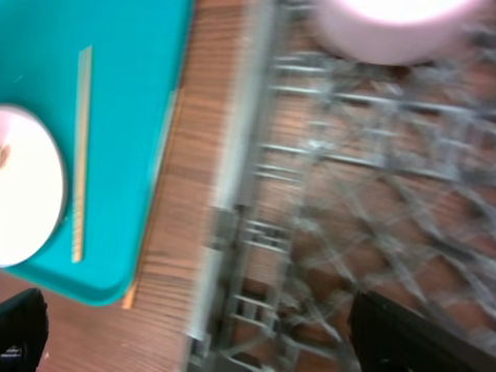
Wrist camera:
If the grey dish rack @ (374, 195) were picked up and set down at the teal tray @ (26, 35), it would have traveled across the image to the left.
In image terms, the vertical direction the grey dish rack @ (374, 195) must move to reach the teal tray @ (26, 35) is up.
